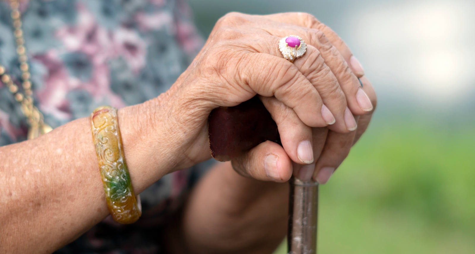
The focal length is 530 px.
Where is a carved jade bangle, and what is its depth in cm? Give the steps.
Position in the image: (113, 166)
Opposite edges: (100, 107), (127, 223)
Size in the image = sqrt((127 - 100)^2 + (223 - 107)^2) = 119 px
Real size: about 7.2 cm
Depth = focal length * real size / size in the image = 530 * 7.2 / 119 = 32.1 cm
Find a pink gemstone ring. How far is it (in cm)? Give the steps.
Position in the image: (292, 47)
Opposite edges: (279, 46), (306, 49)
Size in the image = sqrt((306 - 279)^2 + (49 - 46)^2) = 27 px
Real size: about 1.6 cm
Depth = focal length * real size / size in the image = 530 * 1.6 / 27 = 31.4 cm
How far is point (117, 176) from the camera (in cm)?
31.6
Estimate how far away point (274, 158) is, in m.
0.316
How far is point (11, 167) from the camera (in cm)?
31.4
